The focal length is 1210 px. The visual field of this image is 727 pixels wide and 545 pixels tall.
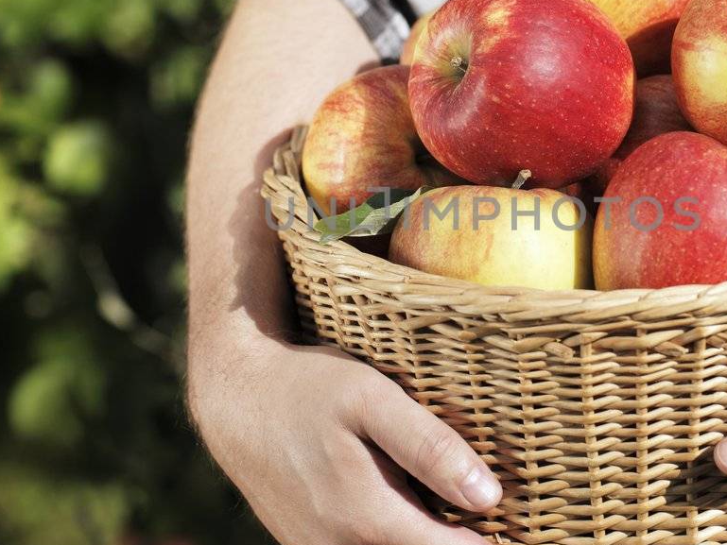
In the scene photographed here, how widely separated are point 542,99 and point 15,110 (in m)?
1.54

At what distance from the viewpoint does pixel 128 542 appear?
8.05 feet

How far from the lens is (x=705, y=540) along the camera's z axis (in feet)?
3.45

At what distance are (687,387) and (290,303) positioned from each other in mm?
463

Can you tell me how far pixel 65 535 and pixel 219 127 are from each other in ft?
5.69

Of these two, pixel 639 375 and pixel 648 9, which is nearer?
pixel 639 375

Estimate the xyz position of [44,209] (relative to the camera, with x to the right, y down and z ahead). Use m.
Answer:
(-0.63, -0.13, 2.46)

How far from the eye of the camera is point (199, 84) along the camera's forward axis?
2296 mm

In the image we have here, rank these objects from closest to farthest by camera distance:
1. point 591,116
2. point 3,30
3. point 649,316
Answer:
point 649,316
point 591,116
point 3,30

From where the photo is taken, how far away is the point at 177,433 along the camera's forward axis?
256cm

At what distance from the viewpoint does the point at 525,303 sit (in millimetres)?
933

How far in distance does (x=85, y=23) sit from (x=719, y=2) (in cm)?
144

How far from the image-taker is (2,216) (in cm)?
241

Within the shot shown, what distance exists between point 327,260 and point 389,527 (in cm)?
24

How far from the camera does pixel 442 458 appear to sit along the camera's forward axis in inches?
40.1

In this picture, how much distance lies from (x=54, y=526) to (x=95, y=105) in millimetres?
1065

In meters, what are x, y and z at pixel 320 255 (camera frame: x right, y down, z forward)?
(-0.04, -0.02, 1.07)

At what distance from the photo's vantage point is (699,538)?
104 cm

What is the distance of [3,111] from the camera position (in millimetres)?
2370

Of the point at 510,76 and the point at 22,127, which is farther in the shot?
the point at 22,127

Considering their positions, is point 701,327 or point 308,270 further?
point 308,270

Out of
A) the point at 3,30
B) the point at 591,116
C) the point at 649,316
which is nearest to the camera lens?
the point at 649,316

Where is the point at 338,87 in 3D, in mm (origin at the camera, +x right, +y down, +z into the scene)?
(-26, -197, 1284)
